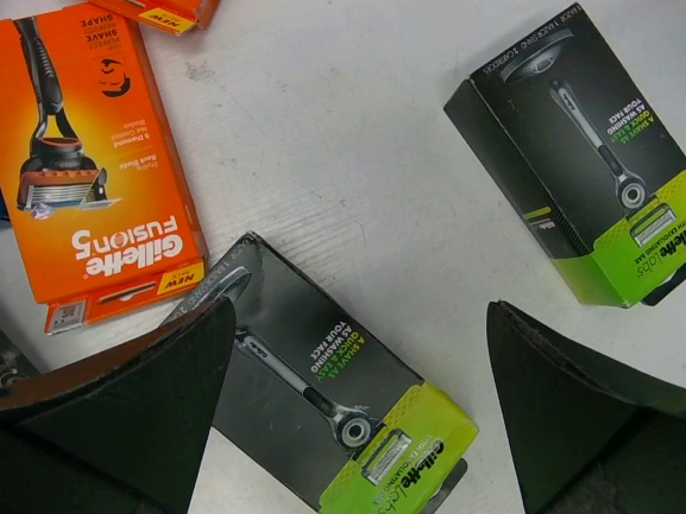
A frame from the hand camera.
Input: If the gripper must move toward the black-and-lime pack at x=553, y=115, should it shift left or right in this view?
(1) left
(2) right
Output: 2
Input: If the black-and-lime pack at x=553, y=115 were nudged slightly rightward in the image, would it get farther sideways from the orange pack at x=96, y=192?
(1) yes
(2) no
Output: 1
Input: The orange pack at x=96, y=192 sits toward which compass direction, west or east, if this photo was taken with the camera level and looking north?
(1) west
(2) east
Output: 1
